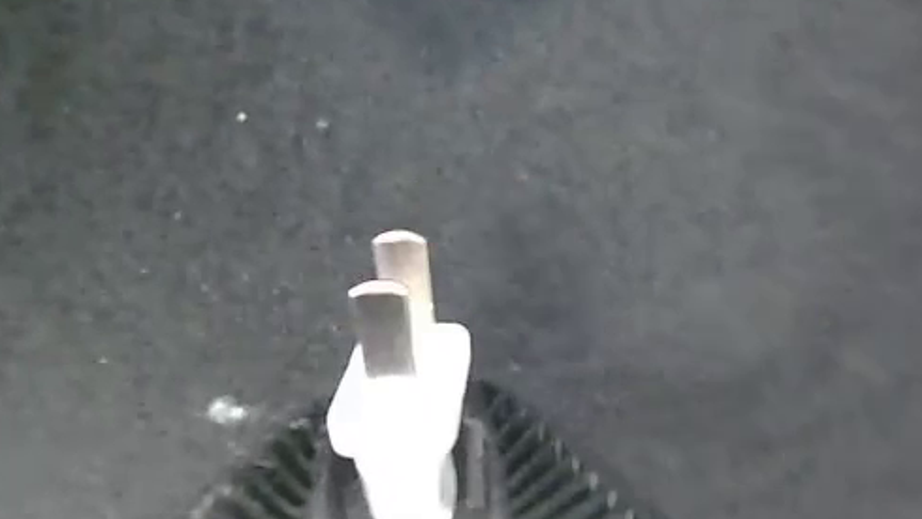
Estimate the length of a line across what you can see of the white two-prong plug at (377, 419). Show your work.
Actual size ~ 1.8 cm
Opposite edges: (330, 415), (459, 428)
Size in the image = sqrt((459 - 330)**2 + (428 - 415)**2) = 130 px
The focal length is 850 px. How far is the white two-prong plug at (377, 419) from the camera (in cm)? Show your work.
Depth = focal length * actual size / size in the image = 850 * 1.8 / 130 = 11.8 cm
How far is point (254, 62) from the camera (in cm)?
11.8
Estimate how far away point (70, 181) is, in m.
0.12
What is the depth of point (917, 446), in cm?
14.8
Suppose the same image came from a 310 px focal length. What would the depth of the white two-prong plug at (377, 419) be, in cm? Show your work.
Depth = focal length * actual size / size in the image = 310 * 1.8 / 130 = 4.3 cm
